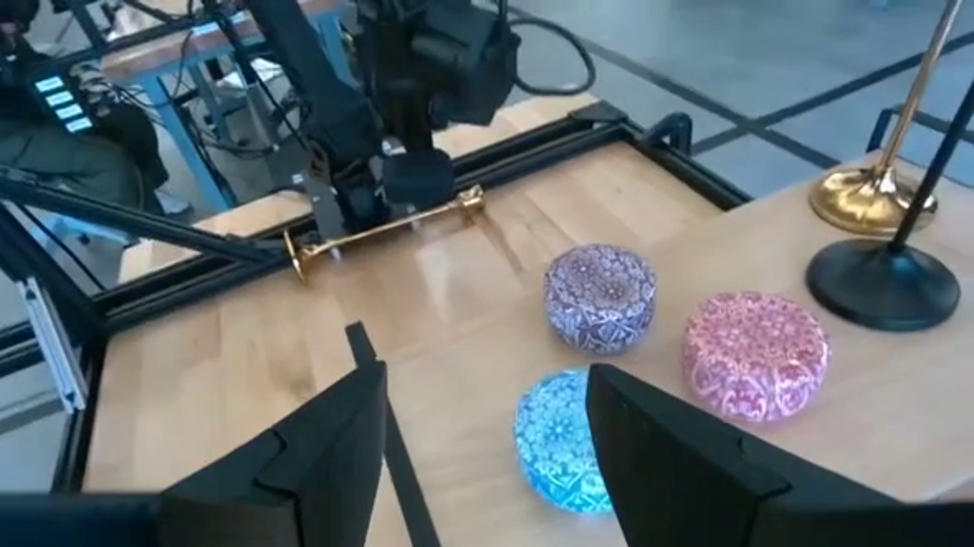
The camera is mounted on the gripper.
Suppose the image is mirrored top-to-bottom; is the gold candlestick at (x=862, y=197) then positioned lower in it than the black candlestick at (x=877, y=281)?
Yes
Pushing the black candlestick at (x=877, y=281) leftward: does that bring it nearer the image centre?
Yes
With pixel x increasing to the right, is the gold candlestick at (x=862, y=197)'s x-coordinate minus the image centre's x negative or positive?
Positive
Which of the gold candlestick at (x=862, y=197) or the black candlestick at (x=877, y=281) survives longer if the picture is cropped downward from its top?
The black candlestick
